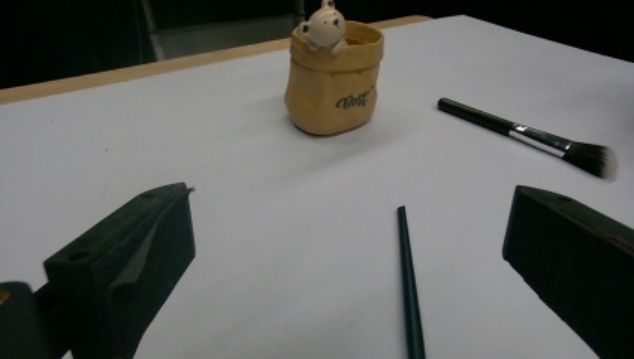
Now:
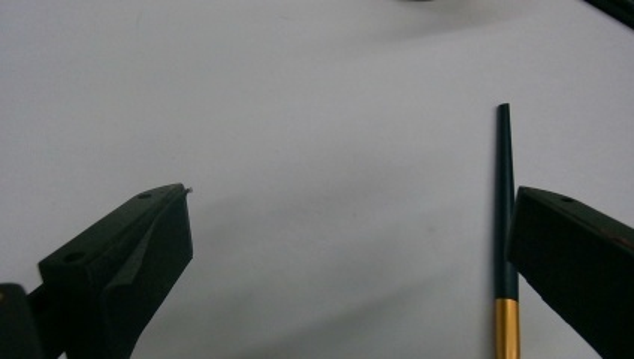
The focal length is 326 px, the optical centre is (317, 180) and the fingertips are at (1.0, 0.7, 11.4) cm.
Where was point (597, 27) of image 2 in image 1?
[467, 134]
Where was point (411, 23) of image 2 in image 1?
[323, 155]
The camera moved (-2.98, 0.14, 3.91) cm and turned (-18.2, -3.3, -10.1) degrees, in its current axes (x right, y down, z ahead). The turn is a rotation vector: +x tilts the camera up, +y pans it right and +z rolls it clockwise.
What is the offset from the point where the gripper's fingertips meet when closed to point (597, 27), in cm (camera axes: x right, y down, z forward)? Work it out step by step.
Same point in image 1: (467, 134)
Lens distortion: small
With the camera's turn undone = (467, 134) rotated by (18.2, 3.3, 10.1) degrees = (522, 50)
Disparity in x = 522 - 597 = -75 px
Pixels from centre = 522 - 317 = 205 px
Depth = (focal length × move right - pixels from centre × move ahead) / disparity = (326 × (-2.98) - 205 × 3.91) / (-75) = (-971.48 - 801.55) / (-75) = -1773.03 / (-75) = 23.6 cm
Right of the camera ≈ 20.4 cm
Down from the camera ≈ -11.2 cm
From the fingertips = (right, down, depth) - fingertips = (20.4, -11.2, 23.6) - (1.0, 0.7, 11.4) = (19.4, -11.9, 12.2) cm
Between the fingers? no
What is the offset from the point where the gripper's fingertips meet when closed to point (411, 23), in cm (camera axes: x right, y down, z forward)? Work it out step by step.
Same point in image 1: (323, 155)
Lens distortion: small
With the camera's turn undone = (323, 155) rotated by (18.2, 3.3, 10.1) degrees = (357, 48)
Disparity in x = 357 - 411 = -54 px
Pixels from centre = 357 - 317 = 40 px
Depth = (focal length × move right - pixels from centre × move ahead) / disparity = (326 × (-2.98) - 40 × 3.91) / (-54) = (-971.48 - 156.4) / (-54) = -1127.88 / (-54) = 20.9 cm
Right of the camera ≈ 6.1 cm
Down from the camera ≈ -10.2 cm
From the fingertips = (right, down, depth) - fingertips = (6.1, -10.2, 20.9) - (1.0, 0.7, 11.4) = (5.1, -10.9, 9.5) cm
Between the fingers? no
